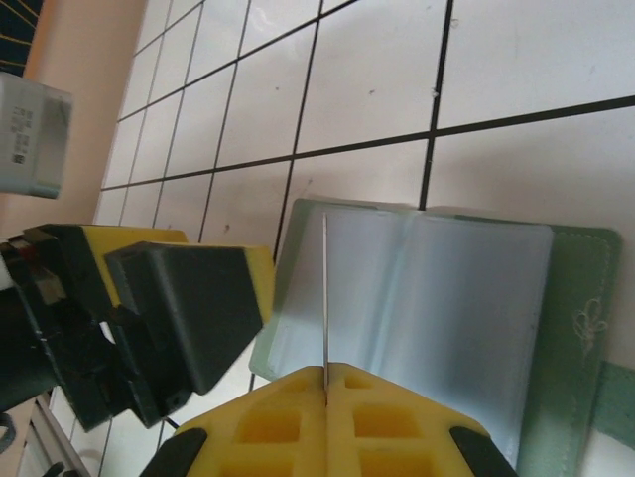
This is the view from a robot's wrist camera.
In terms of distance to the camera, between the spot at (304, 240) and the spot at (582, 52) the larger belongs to the spot at (304, 240).
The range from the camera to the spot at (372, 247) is 0.188 meters.
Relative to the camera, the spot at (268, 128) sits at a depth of 0.283 meters.
